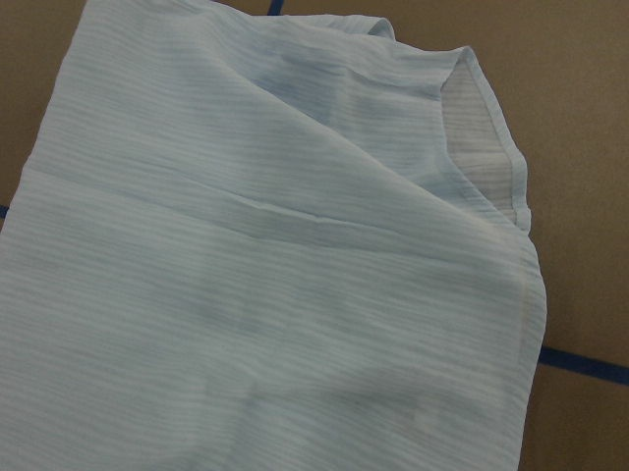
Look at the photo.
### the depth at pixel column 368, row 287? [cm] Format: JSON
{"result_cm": 27.6}

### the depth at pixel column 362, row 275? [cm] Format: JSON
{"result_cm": 27.9}

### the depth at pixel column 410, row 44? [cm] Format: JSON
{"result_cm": 32.8}

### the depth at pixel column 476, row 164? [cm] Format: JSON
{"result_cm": 29.0}

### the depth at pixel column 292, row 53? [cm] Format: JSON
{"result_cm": 34.0}

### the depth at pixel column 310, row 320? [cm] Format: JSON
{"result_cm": 27.7}

